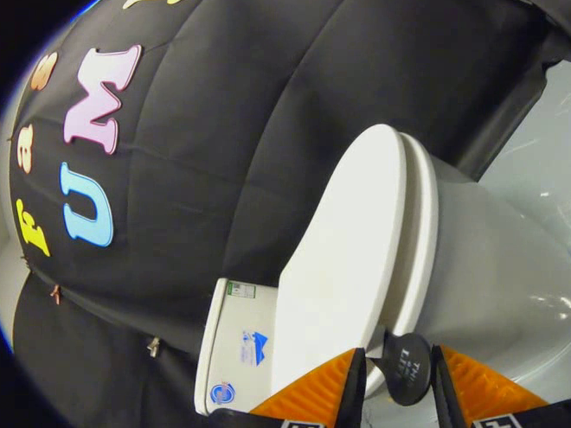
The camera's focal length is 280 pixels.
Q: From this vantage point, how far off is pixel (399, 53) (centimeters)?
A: Approx. 59.8 cm
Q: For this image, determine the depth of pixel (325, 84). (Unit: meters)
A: Approx. 0.670 m
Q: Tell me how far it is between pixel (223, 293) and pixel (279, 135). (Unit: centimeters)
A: Approx. 48.5 cm
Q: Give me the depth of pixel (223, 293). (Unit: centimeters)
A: Approx. 62.7 cm
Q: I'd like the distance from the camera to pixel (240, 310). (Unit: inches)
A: Approx. 23.2 in
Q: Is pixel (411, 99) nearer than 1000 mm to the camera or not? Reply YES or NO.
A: YES
